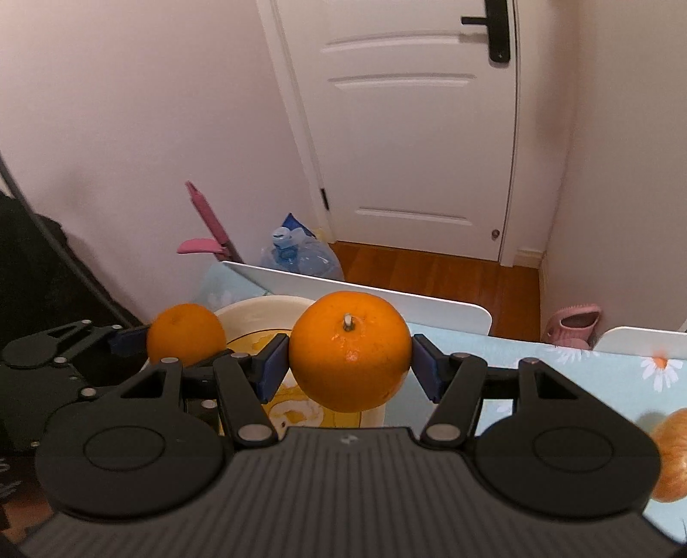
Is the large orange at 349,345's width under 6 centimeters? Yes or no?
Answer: yes
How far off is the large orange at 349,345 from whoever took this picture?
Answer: The large orange at 349,345 sits about 11.8 centimeters away.
